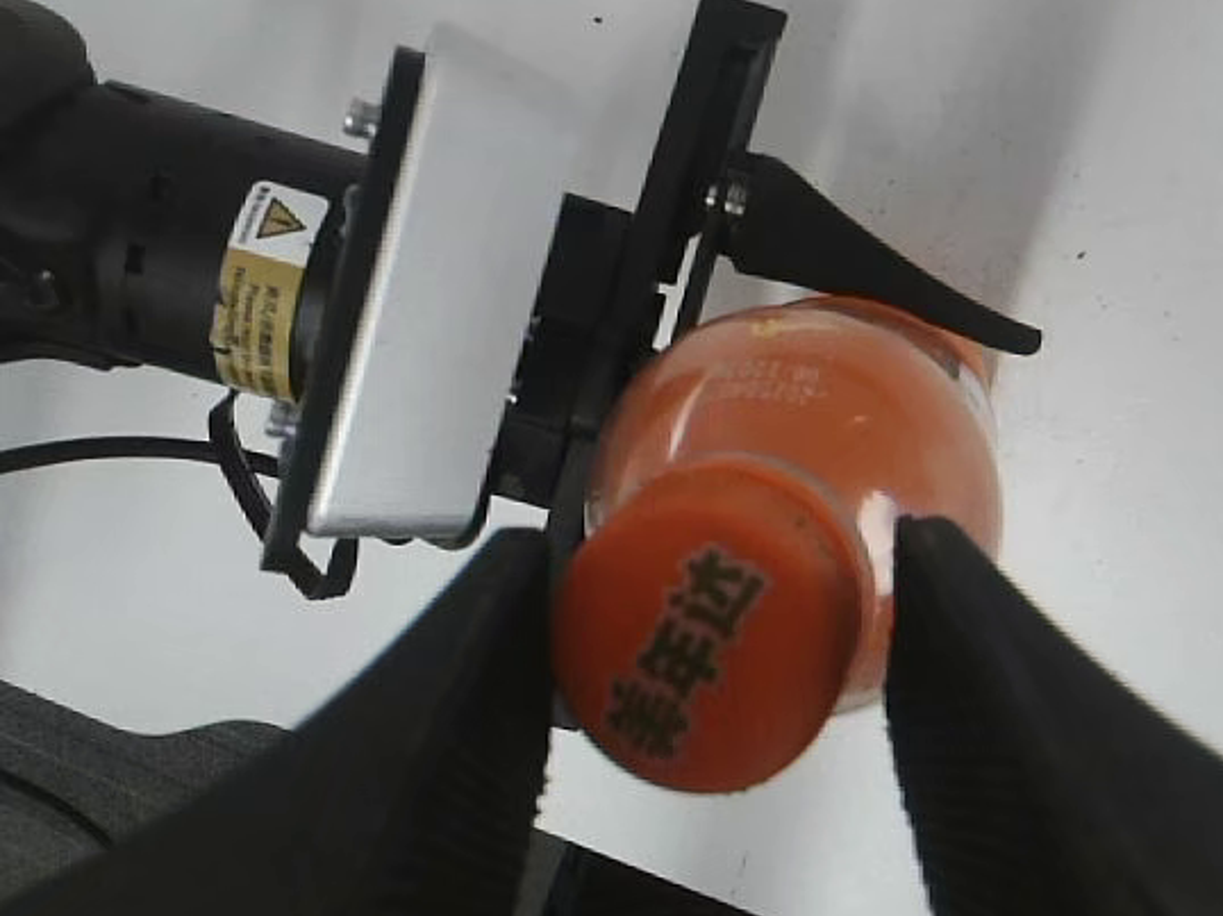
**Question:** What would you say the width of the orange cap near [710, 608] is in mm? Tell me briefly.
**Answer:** About 31 mm across.

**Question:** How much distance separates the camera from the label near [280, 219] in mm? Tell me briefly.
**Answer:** Close to 214 mm.

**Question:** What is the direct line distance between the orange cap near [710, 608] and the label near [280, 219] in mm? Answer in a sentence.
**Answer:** They're about 149 mm apart.

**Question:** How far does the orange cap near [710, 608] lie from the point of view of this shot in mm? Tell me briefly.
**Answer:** 102 mm, roughly.

